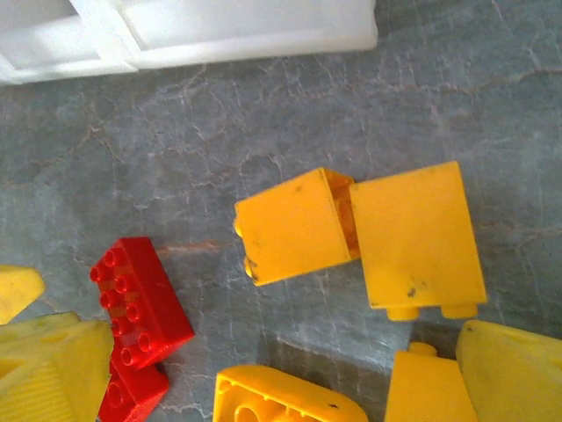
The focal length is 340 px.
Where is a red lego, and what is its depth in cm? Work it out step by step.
Position in the image: (149, 320)
Edge pixels: (110, 314), (171, 285)
Size in the image = sqrt((171 - 110)**2 + (314 - 285)**2) = 68 px
Real size ~ 3.5 cm
Distance = focal length * real size / size in the image = 340 * 3.5 / 68 = 17.5 cm
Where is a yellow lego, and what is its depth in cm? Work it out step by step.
Position in the image: (413, 219)
Edge pixels: (402, 174), (429, 305)
Size in the image = sqrt((429 - 402)**2 + (305 - 174)**2) = 134 px
Real size ~ 3.8 cm
Distance = focal length * real size / size in the image = 340 * 3.8 / 134 = 9.6 cm
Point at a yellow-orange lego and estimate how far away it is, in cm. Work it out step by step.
Position in the image: (295, 228)
Edge pixels: (287, 181), (312, 271)
Size in the image = sqrt((312 - 287)**2 + (271 - 181)**2) = 93 px
Real size ~ 3.2 cm
Distance = focal length * real size / size in the image = 340 * 3.2 / 93 = 11.7 cm
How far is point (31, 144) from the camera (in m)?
0.272
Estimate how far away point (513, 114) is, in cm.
11.4
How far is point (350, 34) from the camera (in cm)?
10.9
